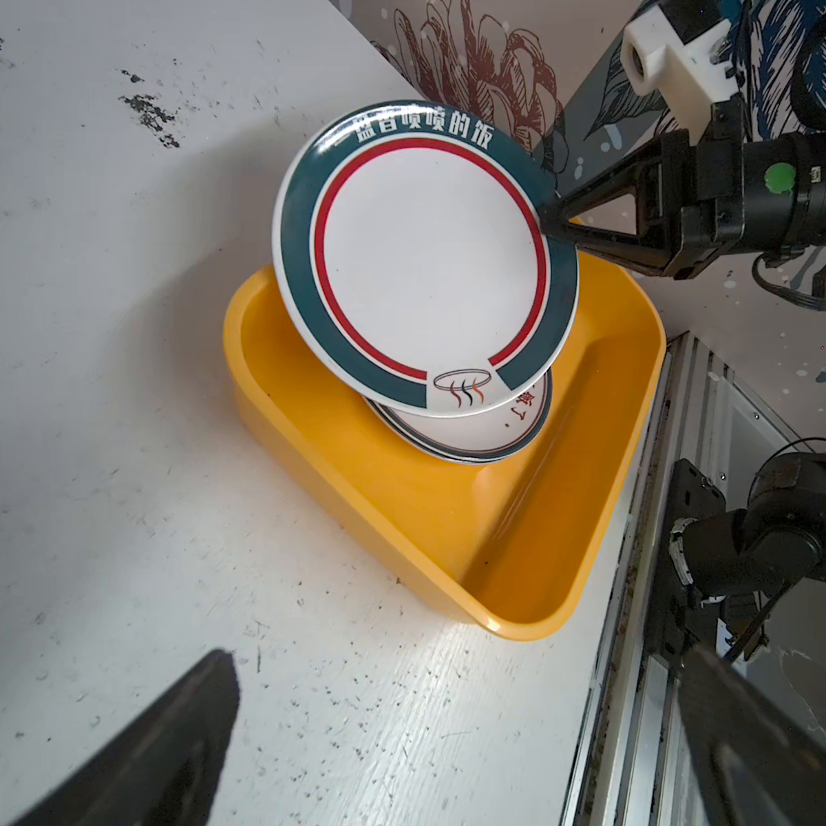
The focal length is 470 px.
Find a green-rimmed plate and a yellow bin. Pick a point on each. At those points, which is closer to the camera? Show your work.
Green-rimmed plate: pixel (430, 290), depth ≈ 27.6 cm
Yellow bin: pixel (490, 535), depth ≈ 33.9 cm
Depths: 27.6 < 33.9
Closer to the camera: green-rimmed plate
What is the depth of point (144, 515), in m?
0.239
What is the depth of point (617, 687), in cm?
34.9
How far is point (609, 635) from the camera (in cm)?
36.3
